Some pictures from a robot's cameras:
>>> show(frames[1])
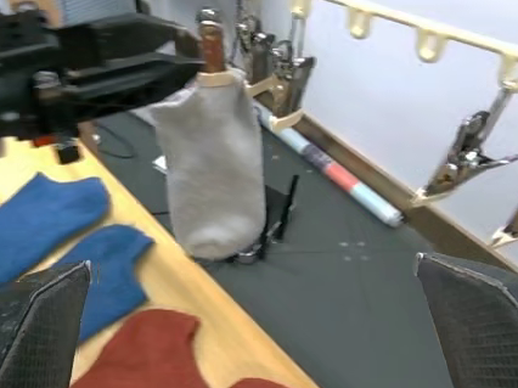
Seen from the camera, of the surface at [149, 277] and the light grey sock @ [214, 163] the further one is the surface at [149, 277].
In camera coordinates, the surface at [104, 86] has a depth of 0.227 m.
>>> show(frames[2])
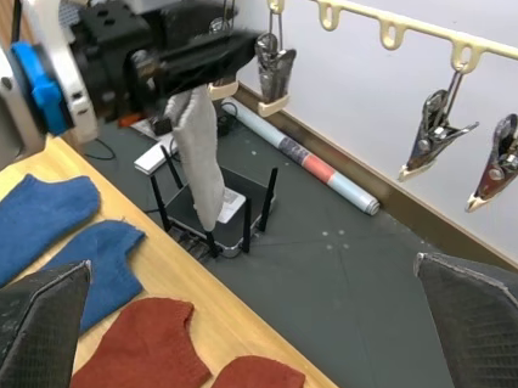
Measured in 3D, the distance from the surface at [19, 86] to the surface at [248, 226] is 0.935 m.
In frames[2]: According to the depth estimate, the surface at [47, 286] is 0.080 m from the camera.
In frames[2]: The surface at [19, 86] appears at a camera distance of 0.223 m.
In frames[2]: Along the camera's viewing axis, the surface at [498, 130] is 0.213 m out.
